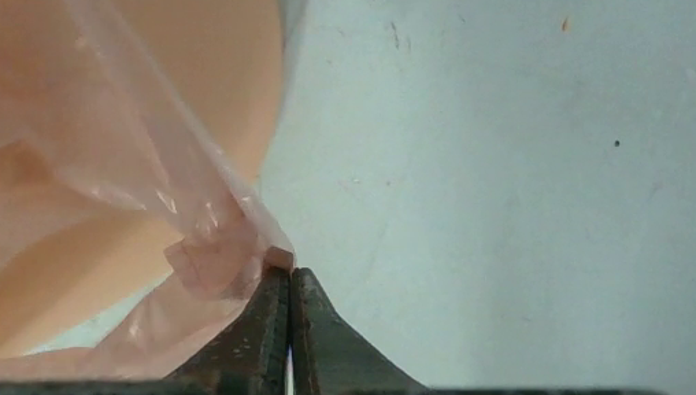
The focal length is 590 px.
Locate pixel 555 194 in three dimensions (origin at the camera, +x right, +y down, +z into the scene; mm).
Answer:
(73, -1, 219)

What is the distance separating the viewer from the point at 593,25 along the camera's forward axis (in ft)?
0.675

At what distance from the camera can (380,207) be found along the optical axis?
24.3 centimetres

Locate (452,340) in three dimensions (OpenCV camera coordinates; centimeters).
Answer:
(4.1, 5.8, 24.2)

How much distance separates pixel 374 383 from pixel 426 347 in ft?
0.567

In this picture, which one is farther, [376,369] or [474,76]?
[474,76]

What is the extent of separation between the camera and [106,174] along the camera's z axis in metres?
0.237

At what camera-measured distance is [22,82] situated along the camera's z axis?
0.238 metres

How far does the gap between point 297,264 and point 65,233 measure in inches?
3.98

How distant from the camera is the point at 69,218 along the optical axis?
0.241 meters

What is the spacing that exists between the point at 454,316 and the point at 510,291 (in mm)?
24

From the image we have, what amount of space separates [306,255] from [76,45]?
13.1cm

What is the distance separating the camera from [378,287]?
9.81 inches

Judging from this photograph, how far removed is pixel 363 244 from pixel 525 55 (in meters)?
0.095

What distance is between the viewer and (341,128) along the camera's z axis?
24.3 centimetres

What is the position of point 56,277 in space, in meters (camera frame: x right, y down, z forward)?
(-0.125, 0.034, 0.241)

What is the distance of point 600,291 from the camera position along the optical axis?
0.219 meters

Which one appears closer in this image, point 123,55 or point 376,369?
point 376,369

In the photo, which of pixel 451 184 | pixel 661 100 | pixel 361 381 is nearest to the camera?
pixel 361 381

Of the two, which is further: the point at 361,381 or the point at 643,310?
the point at 643,310

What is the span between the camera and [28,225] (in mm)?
241

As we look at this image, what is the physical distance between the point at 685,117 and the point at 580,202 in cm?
4.2

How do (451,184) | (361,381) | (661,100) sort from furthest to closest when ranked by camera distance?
(451,184) > (661,100) > (361,381)
